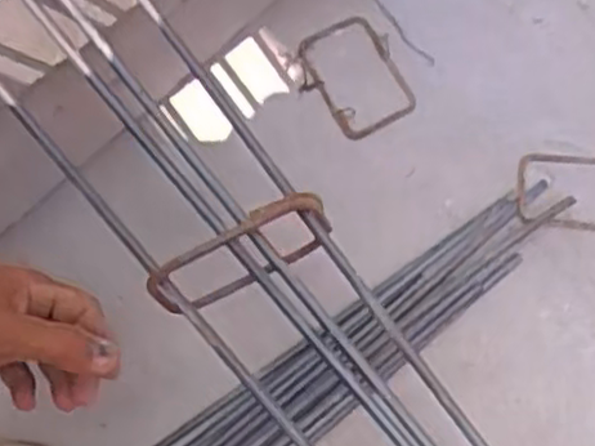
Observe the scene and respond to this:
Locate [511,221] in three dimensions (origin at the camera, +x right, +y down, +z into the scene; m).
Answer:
(0.163, -0.001, 0.651)

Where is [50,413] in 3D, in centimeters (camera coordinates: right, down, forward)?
(-17.8, 14.0, 65.0)

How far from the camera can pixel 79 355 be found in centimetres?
51.5

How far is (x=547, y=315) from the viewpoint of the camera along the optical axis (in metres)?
0.63

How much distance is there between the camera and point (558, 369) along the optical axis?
0.61 meters

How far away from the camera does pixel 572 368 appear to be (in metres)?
0.61

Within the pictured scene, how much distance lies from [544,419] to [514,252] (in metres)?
0.13

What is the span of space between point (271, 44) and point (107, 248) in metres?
0.22

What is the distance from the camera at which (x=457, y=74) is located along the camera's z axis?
27.98 inches

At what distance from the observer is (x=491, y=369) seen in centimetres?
62.2

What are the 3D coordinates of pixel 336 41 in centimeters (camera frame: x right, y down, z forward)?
(3.4, -14.6, 73.2)

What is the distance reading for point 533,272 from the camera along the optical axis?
0.64 m

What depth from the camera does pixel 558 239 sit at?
642 millimetres

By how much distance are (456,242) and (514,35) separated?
0.601 feet

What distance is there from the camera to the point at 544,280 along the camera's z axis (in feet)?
2.08

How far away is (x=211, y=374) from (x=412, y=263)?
0.576 ft
